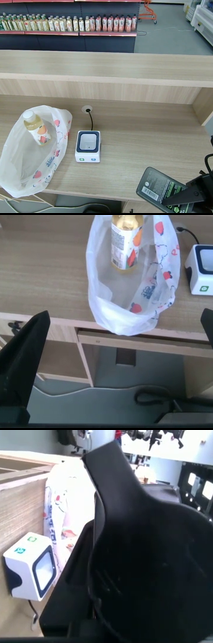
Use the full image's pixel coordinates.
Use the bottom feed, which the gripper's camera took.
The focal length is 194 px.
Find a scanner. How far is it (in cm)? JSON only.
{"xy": [30, 569], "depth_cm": 36.0}
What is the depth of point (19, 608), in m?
0.46
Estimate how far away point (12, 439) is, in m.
1.34
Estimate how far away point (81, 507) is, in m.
0.63
